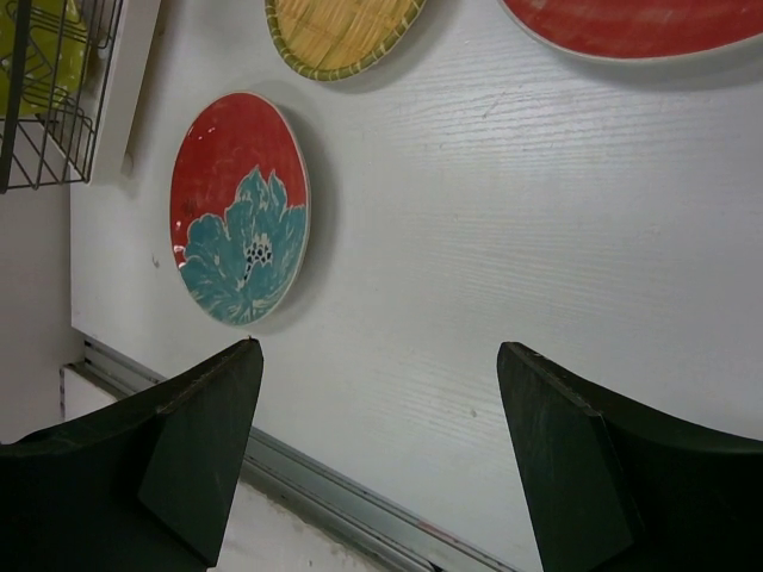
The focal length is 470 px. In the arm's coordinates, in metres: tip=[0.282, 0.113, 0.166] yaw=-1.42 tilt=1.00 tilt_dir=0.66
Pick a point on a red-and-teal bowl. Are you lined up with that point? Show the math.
Red-and-teal bowl: at (239, 209)
Where the gripper would land if it went straight down: (546, 311)
Gap right in the picture: about -0.285 m
Gap up in the picture: about 0.084 m
Picture right, in the arm's axes = (cos(yaw), sin(yaw)) = (cos(-1.42), sin(-1.42)) = (0.150, -0.989)
Picture up, in the arm's axes = (-sin(yaw), cos(yaw)) = (0.989, 0.150)
Move = gap right * picture right + gap up * picture up = -0.285 * (0.150, -0.989) + 0.084 * (0.989, 0.150) = (0.040, 0.294) m
Goal = tip + move = (0.282, 0.113) + (0.040, 0.294) = (0.322, 0.407) m
Distance to move = sqrt(0.040^2 + 0.294^2) = 0.297 m
Lined up (within 0.02 m)? 0.297 >= 0.02, so no
